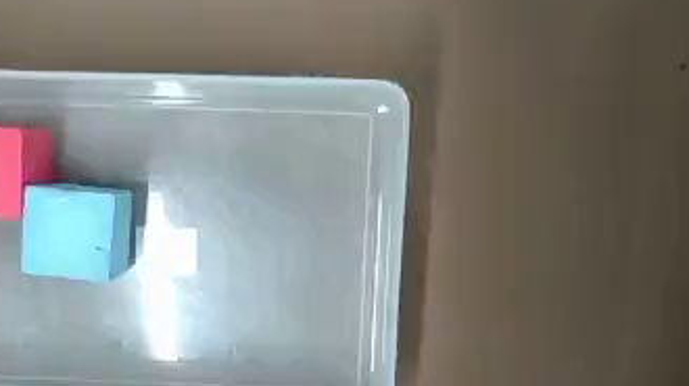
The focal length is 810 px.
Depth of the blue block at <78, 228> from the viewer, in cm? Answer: Roughly 54.3 cm.
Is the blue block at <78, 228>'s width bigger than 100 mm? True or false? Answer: False.
